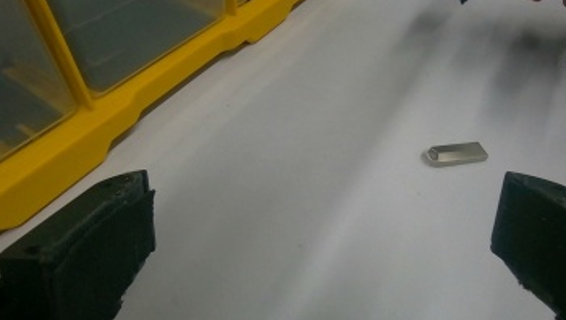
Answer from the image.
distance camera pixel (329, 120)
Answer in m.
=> 0.226 m.
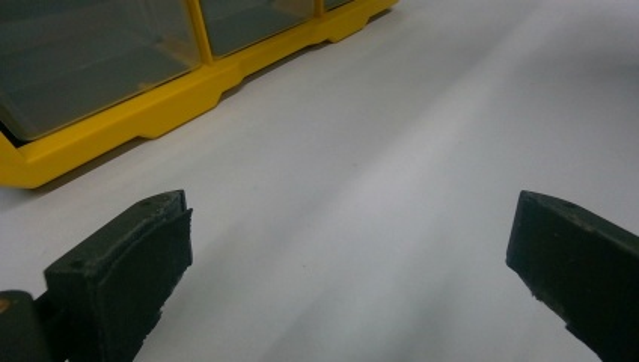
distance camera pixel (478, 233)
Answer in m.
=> 0.168 m.
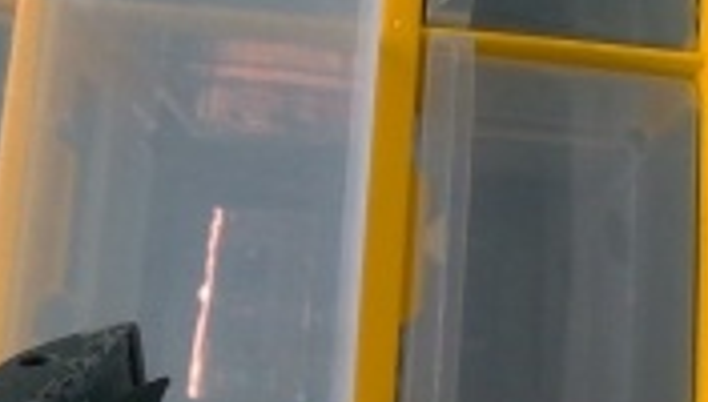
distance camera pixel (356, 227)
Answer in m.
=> 0.243 m.
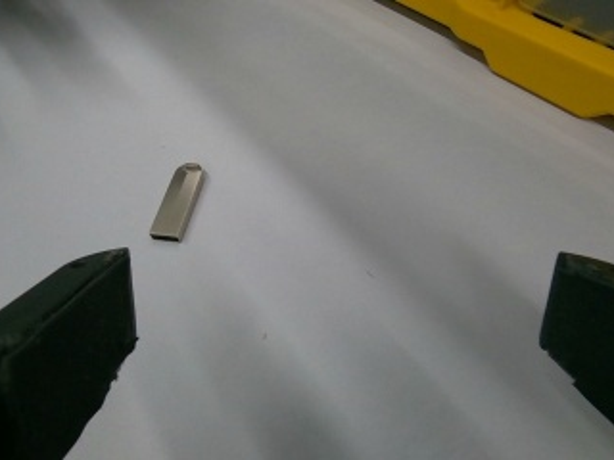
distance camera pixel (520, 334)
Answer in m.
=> 0.135 m.
